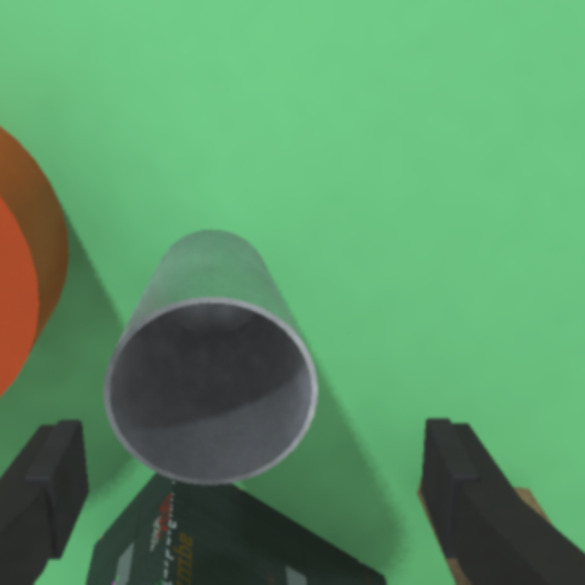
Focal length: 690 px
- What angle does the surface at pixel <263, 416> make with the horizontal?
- 86°
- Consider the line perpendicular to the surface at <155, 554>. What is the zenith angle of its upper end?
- 90°
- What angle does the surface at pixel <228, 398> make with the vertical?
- 5°
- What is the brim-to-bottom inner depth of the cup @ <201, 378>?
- 8 cm
